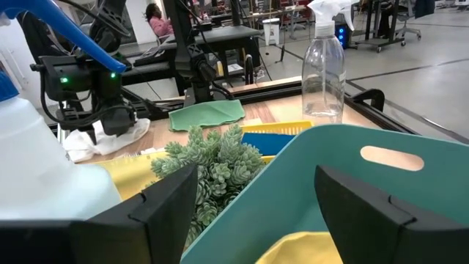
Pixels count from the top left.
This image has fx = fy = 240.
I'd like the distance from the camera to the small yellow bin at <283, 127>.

17.6 inches.

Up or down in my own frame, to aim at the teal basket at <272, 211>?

Down.

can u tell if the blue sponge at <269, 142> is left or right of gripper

Right.

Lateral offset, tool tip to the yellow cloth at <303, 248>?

2.0 inches to the right.

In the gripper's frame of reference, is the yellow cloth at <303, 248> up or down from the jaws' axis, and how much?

4.6 inches down.

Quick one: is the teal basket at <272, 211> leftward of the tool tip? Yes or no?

No.

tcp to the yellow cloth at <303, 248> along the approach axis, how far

2.8 inches.

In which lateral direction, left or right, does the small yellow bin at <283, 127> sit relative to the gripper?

Right.

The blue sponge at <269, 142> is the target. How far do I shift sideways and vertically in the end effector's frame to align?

1.8 inches to the right, 3.9 inches down.

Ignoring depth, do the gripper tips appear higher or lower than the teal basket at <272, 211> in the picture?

Higher.

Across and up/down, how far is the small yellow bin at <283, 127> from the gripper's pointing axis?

3.2 inches to the right, 3.6 inches down.

